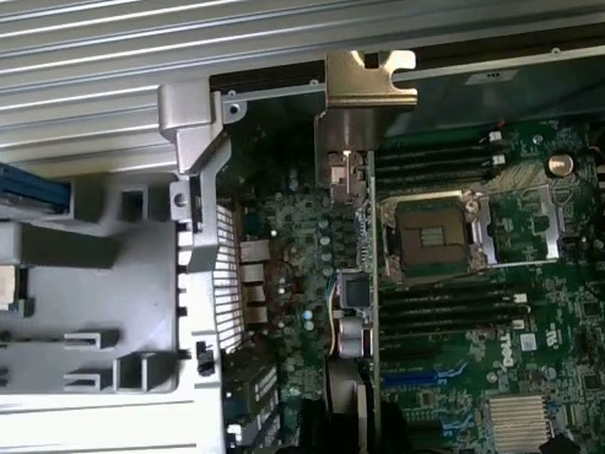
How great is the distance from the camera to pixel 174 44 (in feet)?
1.58

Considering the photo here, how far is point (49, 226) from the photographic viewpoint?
470mm

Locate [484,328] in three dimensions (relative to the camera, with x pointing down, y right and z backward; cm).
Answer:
(8.3, 15.0, -39.6)

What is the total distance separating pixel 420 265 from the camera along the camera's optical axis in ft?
1.35

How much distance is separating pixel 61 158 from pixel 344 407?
45.0 centimetres

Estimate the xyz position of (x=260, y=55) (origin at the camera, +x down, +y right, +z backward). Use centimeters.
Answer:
(-16.7, -4.1, -47.0)

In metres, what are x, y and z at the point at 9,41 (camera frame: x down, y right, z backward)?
(-0.197, -0.311, -0.507)

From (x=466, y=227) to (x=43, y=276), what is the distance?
0.40 metres

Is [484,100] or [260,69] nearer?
[260,69]

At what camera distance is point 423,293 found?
40.9cm

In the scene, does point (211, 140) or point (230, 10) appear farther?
point (230, 10)

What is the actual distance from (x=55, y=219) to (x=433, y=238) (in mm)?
335

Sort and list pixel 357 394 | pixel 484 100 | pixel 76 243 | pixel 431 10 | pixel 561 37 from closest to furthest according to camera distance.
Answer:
pixel 357 394
pixel 561 37
pixel 484 100
pixel 76 243
pixel 431 10

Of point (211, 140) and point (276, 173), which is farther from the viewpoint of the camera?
point (276, 173)

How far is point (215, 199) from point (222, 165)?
0.073 ft

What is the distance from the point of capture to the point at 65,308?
18.15 inches

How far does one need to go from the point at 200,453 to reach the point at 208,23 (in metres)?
0.39

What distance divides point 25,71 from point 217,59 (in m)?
0.21

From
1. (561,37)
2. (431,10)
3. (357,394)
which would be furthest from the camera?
(431,10)

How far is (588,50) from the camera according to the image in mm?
268

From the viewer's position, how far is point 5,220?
0.46m

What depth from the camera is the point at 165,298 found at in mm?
454

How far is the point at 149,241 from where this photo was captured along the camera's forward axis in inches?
18.11
